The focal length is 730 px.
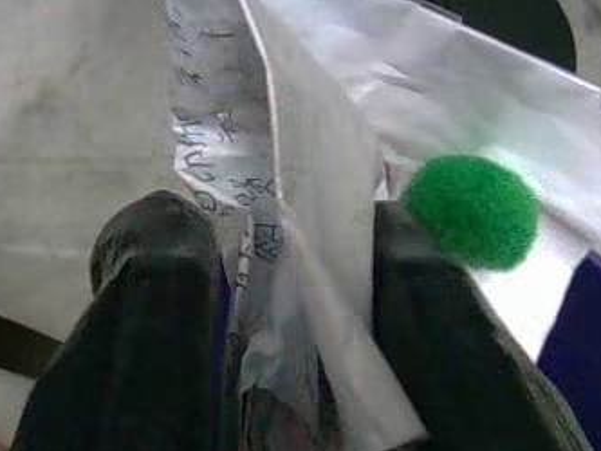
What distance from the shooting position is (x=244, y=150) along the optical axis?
96 mm

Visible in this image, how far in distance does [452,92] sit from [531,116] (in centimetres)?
1.2

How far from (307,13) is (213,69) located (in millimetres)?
15

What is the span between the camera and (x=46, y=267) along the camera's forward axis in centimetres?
74.9

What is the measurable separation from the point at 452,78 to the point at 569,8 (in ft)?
2.258

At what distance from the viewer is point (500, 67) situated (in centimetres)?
10.6

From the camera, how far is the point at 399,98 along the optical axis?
10.8cm

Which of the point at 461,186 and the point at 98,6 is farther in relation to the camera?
the point at 98,6

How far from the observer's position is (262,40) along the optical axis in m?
0.084

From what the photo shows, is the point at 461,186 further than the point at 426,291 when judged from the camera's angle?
Yes

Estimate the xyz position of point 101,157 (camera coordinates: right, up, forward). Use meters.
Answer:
(-0.216, 0.073, 0.776)

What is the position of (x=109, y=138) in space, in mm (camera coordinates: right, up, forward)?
(-210, 95, 783)

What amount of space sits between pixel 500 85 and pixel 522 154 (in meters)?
0.011

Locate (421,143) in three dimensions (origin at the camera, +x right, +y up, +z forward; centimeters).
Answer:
(1.7, 1.2, 11.0)

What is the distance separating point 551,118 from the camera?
10.9 centimetres

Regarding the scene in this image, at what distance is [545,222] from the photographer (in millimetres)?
114

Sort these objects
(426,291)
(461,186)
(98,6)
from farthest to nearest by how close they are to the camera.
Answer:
(98,6) > (461,186) > (426,291)

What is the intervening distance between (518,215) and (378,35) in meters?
0.031

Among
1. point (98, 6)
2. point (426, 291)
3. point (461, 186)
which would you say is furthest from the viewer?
point (98, 6)

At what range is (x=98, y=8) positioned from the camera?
83.8cm

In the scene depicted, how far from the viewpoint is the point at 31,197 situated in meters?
0.777

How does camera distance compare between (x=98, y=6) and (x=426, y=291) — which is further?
(x=98, y=6)

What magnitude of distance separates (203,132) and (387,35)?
30 mm
